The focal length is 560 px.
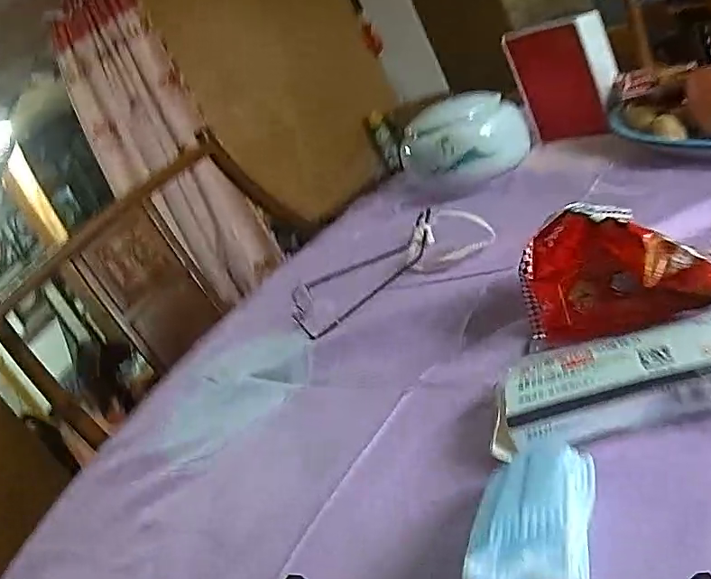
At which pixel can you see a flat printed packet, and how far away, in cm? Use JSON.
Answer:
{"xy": [626, 382], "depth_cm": 19.3}

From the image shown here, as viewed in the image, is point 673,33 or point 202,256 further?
point 673,33

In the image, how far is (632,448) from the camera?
189 mm

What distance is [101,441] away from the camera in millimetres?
744

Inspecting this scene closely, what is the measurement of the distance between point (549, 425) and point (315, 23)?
2.557 meters

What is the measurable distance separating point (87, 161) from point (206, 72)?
2.205 meters

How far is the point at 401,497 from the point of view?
0.749ft

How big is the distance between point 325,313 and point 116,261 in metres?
0.663

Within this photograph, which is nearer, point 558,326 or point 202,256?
point 558,326

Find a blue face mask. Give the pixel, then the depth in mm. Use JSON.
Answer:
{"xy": [536, 527], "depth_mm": 144}

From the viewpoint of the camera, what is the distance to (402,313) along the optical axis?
379 millimetres

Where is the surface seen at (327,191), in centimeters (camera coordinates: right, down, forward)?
(-13.2, -43.0, 241.3)

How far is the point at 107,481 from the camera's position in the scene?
39.9 centimetres

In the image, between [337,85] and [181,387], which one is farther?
[337,85]

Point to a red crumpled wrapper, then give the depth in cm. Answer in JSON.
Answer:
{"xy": [608, 278], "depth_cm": 24.2}

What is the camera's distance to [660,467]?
0.574 ft

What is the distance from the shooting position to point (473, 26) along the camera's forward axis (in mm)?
2297

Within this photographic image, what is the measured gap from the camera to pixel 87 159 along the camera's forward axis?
3.705 meters

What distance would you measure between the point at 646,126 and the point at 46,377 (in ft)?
2.859

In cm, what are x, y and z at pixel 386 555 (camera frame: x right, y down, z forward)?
(1.0, 10.4, 20.4)
